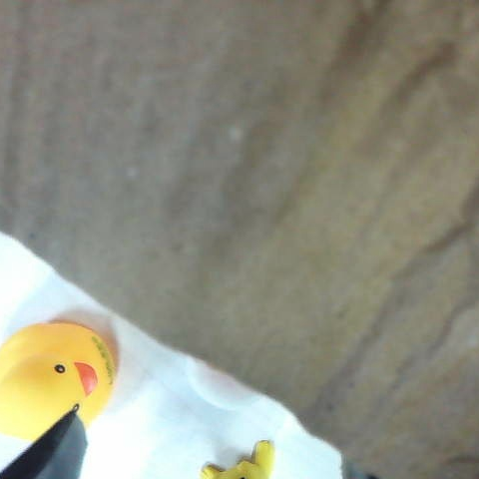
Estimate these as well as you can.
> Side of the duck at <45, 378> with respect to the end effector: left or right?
left
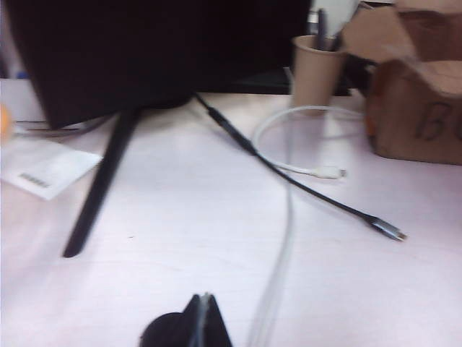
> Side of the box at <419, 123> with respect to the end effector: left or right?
right
